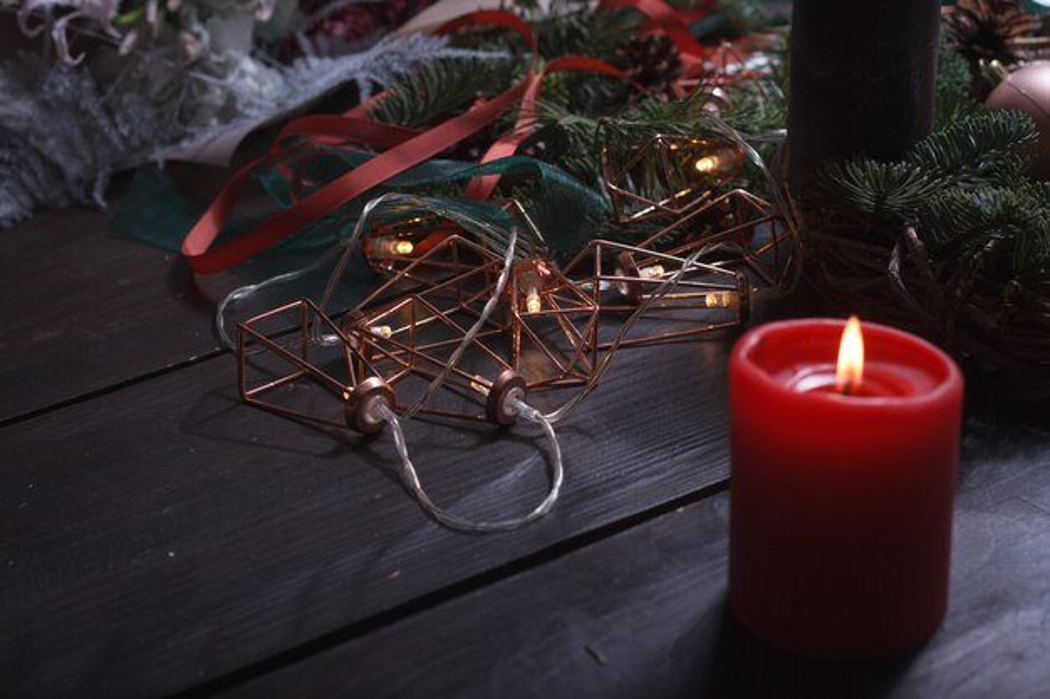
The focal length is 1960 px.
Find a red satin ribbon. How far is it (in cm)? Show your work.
Position in the image: (383, 141)
Endpoints: (181, 247), (670, 10)
Apparent span = √((670 − 181)² + (247 − 10)²) = 543 px
Real span ≈ 24.4 cm
Distance = focal length × real span ÷ apparent span = 1960 × 24.4 ÷ 543 = 88.1 cm
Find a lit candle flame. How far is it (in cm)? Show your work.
Position in the image: (851, 357)
Endpoints: (846, 394), (854, 315)
Apparent span = √((854 − 846)² + (394 − 315)²) = 79 px
Real span ≈ 2.3 cm
Distance = focal length × real span ÷ apparent span = 1960 × 2.3 ÷ 79 = 57.1 cm
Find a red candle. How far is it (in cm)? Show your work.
Position in the image: (841, 488)
Endpoints: (841, 321), (841, 656)
Apparent span = 656 − 321 = 335 px
Real span ≈ 9.9 cm
Distance = focal length × real span ÷ apparent span = 1960 × 9.9 ÷ 335 = 57.9 cm
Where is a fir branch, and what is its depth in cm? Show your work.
Position in the image: (443, 89)
Endpoints: (369, 114), (519, 66)
Apparent span = √((519 − 369)² + (114 − 66)²) = 157 px
Real span ≈ 7.7 cm
Distance = focal length × real span ÷ apparent span = 1960 × 7.7 ÷ 157 = 96.1 cm
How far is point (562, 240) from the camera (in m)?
0.830
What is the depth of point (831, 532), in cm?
57.5
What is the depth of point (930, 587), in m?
0.589
